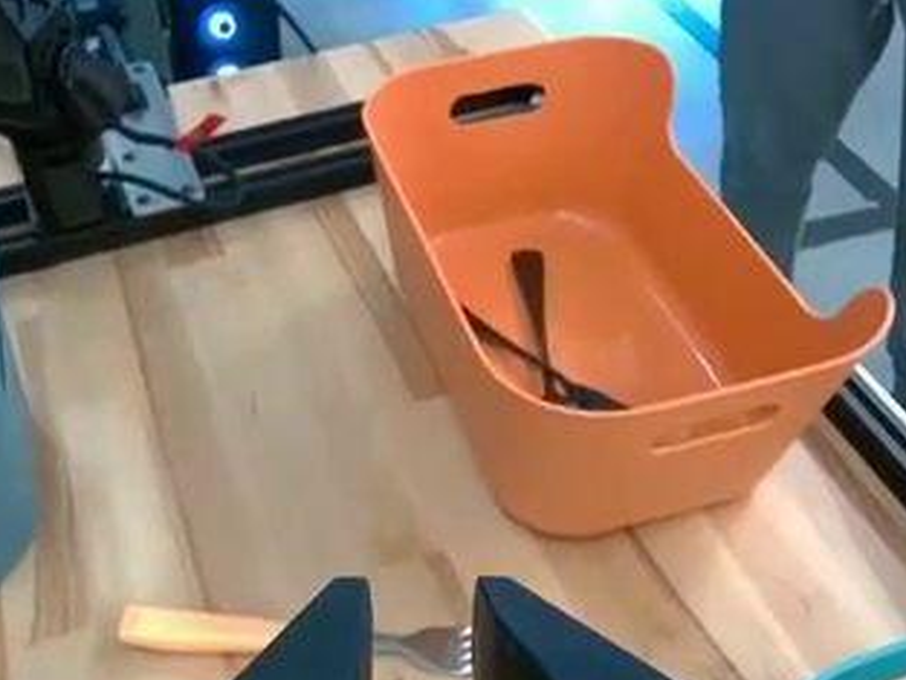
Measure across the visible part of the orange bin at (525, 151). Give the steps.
Actual size ≈ 29.7 cm
Edge pixels: (393, 78), (763, 472)
Size in pixels = sqrt((763 - 393)^2 + (472 - 78)^2) = 540 px
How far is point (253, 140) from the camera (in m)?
0.68
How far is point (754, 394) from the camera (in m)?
0.38
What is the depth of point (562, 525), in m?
0.46
